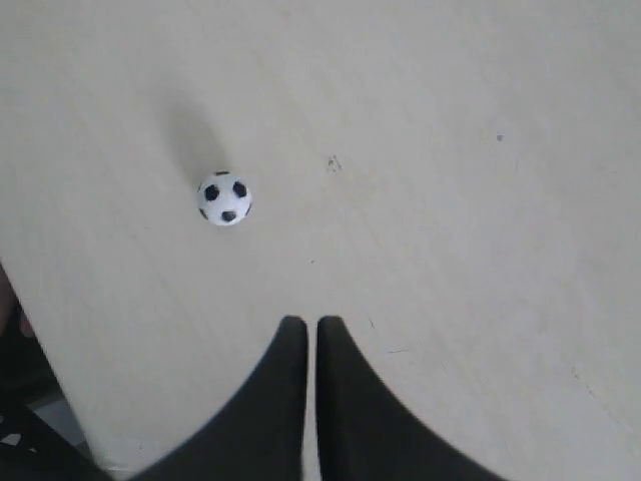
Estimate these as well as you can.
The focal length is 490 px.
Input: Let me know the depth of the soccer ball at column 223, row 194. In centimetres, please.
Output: Roughly 34cm.
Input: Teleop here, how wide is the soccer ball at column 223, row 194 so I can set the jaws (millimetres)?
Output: Somewhere near 36mm.
